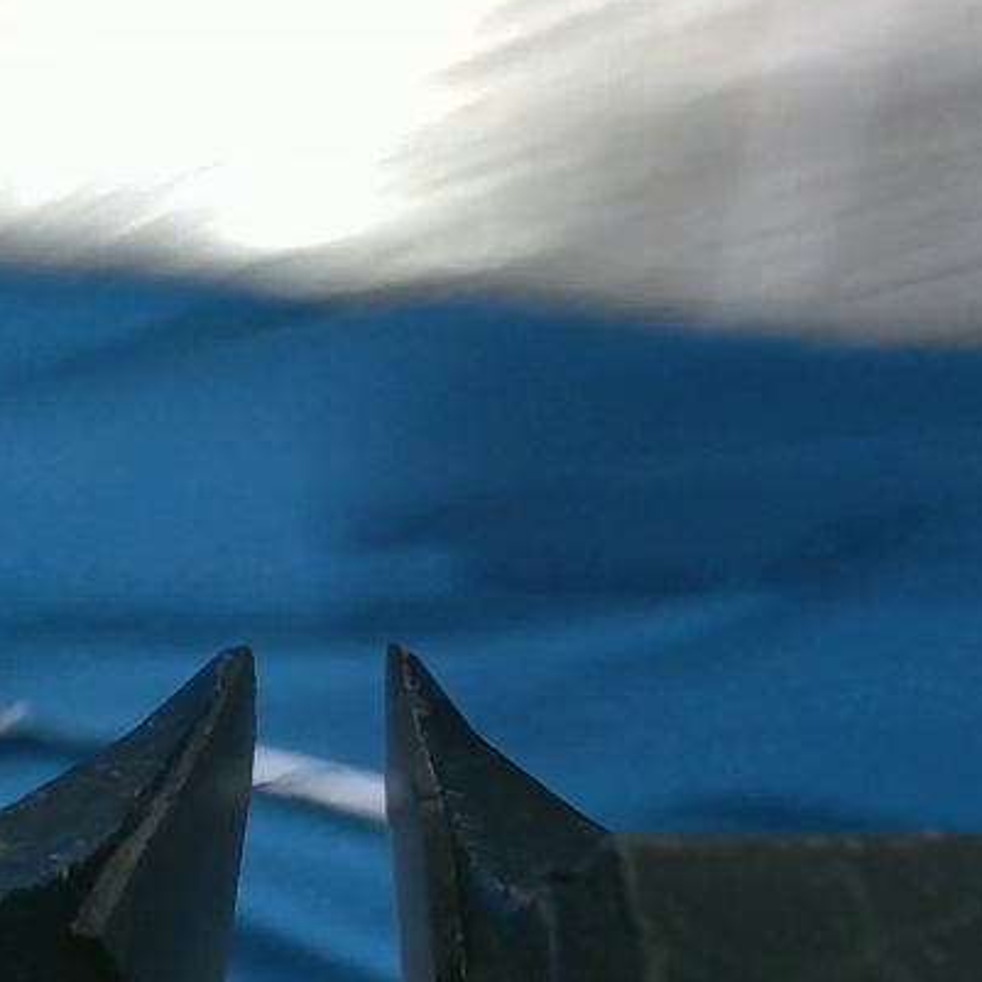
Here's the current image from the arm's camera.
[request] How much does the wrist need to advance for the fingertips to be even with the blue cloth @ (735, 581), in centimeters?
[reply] 1.1 centimeters
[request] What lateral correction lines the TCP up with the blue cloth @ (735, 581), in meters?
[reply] Right by 0.065 meters
